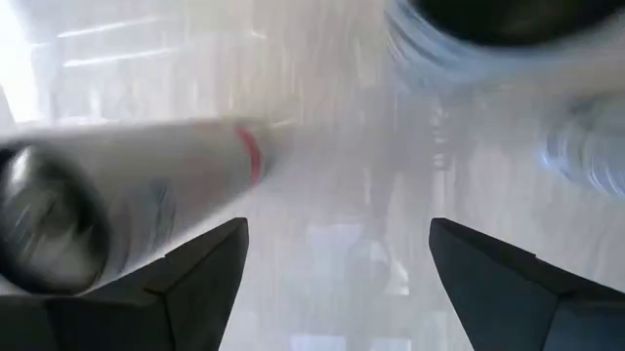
nearer the camera, pixel column 213, row 335 or pixel column 331, row 246	pixel column 213, row 335
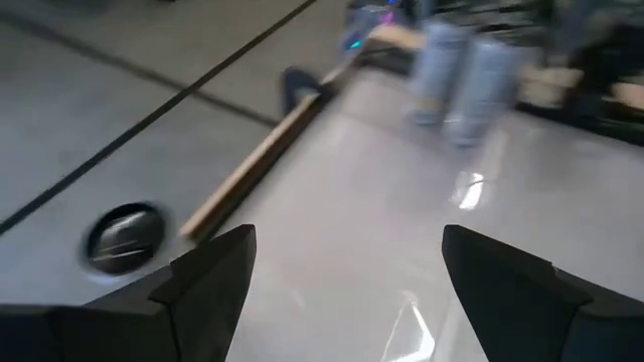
nearer the camera, pixel column 485, row 267 or pixel column 431, row 49	pixel column 485, row 267
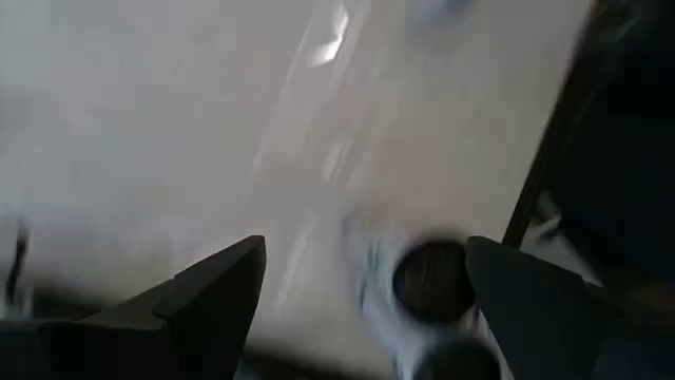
nearer the camera, pixel column 536, row 154 or pixel column 58, row 44	pixel column 58, row 44
